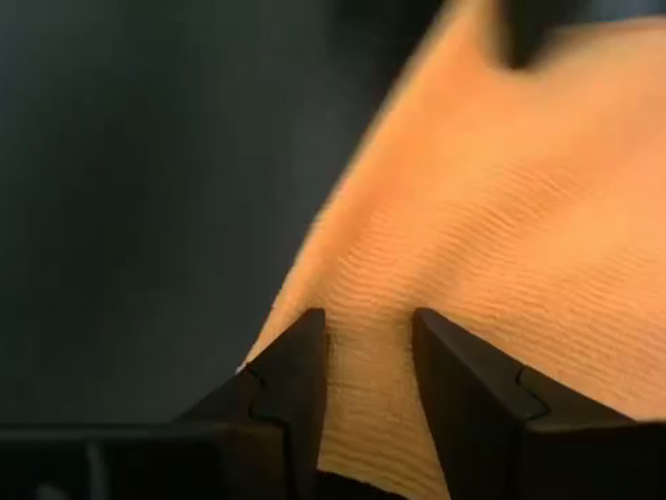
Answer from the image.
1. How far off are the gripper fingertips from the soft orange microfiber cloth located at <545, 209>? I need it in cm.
5.5
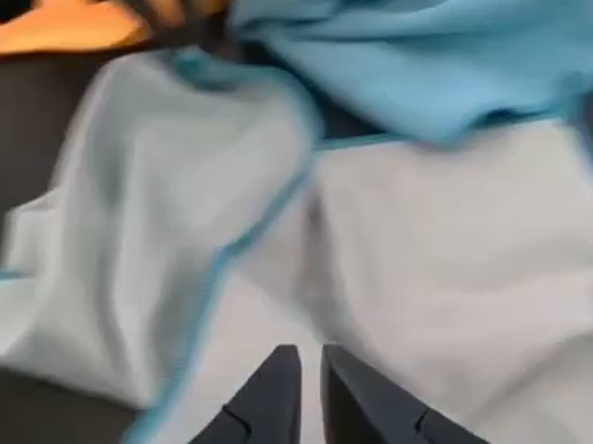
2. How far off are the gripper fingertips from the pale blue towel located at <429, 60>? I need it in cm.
23.3
